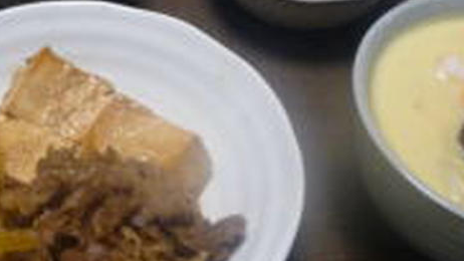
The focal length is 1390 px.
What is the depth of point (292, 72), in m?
0.695
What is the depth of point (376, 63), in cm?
62.6
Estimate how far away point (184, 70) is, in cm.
66.0
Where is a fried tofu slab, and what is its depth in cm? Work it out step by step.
Position in the image: (88, 123)
Edges: (2, 101), (209, 160)
Span in pixels = √((209 − 2)² + (160 − 101)²) = 215 px
Actual span ≈ 10.0 cm
Distance from the camera = focal length × actual span / span in pixels = 1390 × 10.0 / 215 = 64.7 cm
